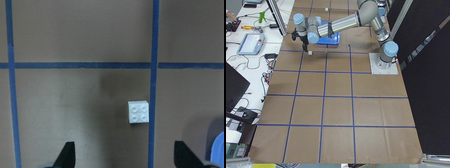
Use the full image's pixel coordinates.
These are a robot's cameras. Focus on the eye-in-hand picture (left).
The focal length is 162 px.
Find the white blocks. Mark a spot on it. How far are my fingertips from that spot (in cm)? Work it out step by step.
Where the fingertips would meet: at (125, 142), depth: about 16.0 cm
White blocks: at (138, 112), depth: about 24.4 cm
Forward = object depth - fingertip depth = 24.4 - 16.0 = 8.4 cm
Right of the fingertips: about 2.6 cm
Down from the fingertips: about -1.6 cm
Total distance = sqrt(forward^2 + right^2 + down^2) = sqrt(8.4^2 + 2.6^2 + (-1.6)^2) = 8.9 cm
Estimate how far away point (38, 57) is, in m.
0.249
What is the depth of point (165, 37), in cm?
25.0
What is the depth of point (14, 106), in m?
0.257
